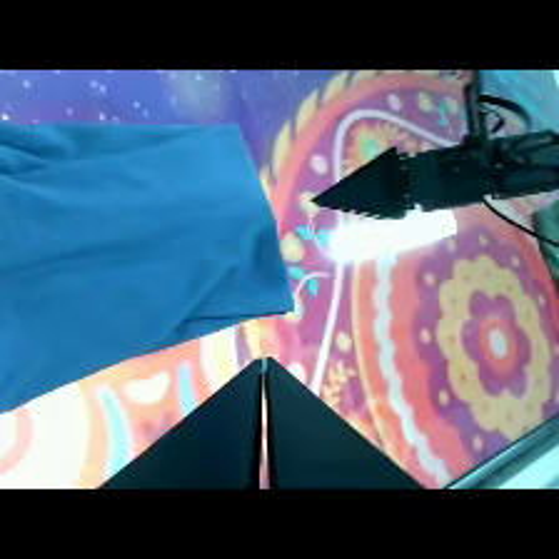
Q1. need distance the spot at (243,245) to the spot at (165,193)
Report lengths in millimeters. Roughly is fine.
A1. 95 millimetres.

Q2. what is distance of the spot at (136,250) to the camera
Report lengths in millimeters. Roughly is fine.
A2. 516 millimetres.

Q3. what depth is the spot at (165,193) at
Report lengths in millimeters. Roughly is fine.
A3. 541 millimetres.

